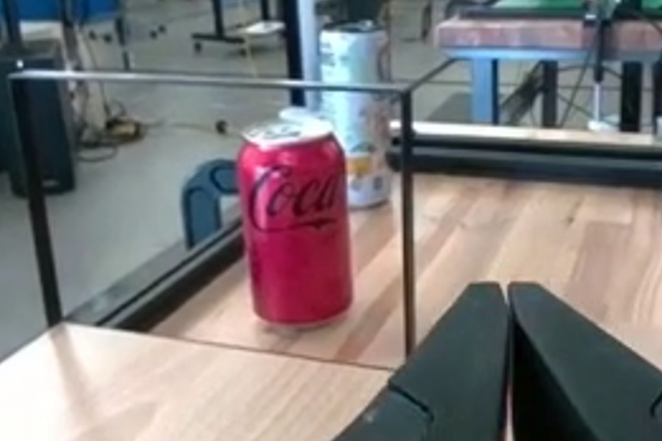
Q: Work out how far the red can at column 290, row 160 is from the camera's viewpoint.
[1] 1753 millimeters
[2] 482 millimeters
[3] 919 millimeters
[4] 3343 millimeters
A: 2
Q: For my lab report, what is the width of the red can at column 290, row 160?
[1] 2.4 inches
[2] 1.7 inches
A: 1
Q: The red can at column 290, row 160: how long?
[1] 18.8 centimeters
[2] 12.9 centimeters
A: 2
